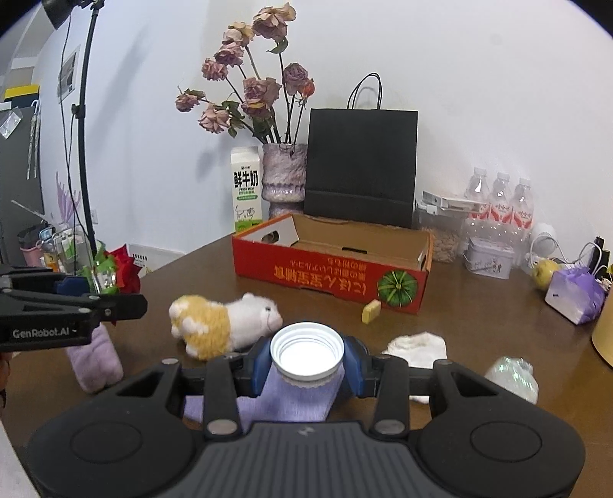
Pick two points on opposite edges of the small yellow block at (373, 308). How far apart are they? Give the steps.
Physical span ≈ 3.6 cm
Edges: (361, 320), (380, 302)
Span in the image = sqrt((380 - 361)^2 + (320 - 302)^2) = 26 px
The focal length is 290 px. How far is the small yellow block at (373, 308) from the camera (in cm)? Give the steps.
Distance from the camera = focal length * physical span / span in the image = 290 * 3.6 / 26 = 40.2 cm
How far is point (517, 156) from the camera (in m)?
0.51
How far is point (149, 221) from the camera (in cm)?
108.0
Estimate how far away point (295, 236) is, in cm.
67.5
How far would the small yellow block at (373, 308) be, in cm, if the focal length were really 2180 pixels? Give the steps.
Distance from the camera = focal length * physical span / span in the image = 2180 * 3.6 / 26 = 301.8 cm
